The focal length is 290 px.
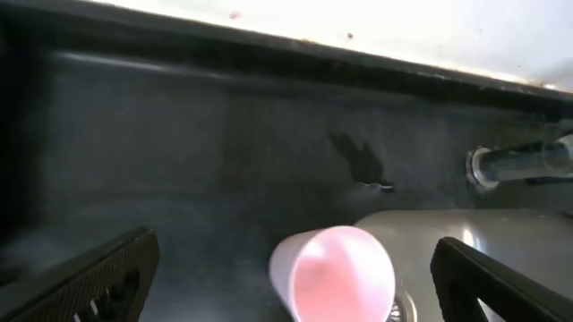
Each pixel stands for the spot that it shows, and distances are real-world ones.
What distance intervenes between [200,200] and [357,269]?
142mm

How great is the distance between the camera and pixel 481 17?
23.2 cm

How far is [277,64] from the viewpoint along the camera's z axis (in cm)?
28.8

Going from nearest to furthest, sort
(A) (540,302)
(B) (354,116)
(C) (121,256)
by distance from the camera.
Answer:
1. (A) (540,302)
2. (C) (121,256)
3. (B) (354,116)

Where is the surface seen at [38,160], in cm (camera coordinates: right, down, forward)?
(-18.5, -0.1, 22.0)

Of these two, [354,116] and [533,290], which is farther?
[354,116]

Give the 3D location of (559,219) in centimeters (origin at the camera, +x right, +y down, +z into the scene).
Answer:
(41.7, 8.7, 43.0)

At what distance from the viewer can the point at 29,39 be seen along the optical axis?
0.724 feet

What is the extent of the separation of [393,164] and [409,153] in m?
0.03

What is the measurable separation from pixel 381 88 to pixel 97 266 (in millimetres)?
339

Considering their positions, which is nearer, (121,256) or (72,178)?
(121,256)

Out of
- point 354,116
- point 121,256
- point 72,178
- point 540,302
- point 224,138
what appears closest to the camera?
point 540,302

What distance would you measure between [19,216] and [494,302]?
27.8 cm

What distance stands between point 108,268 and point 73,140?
20.5cm

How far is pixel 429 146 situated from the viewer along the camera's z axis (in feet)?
1.21

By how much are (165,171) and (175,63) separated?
0.10 m

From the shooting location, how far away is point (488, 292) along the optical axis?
2.77 inches

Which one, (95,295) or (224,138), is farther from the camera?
(224,138)

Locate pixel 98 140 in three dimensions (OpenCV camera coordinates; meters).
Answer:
(-0.149, -0.017, 0.238)

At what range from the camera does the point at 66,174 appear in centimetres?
22.5

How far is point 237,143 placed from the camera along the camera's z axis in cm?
28.0

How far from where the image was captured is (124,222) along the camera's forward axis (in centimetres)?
23.2

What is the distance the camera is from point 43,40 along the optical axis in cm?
22.4
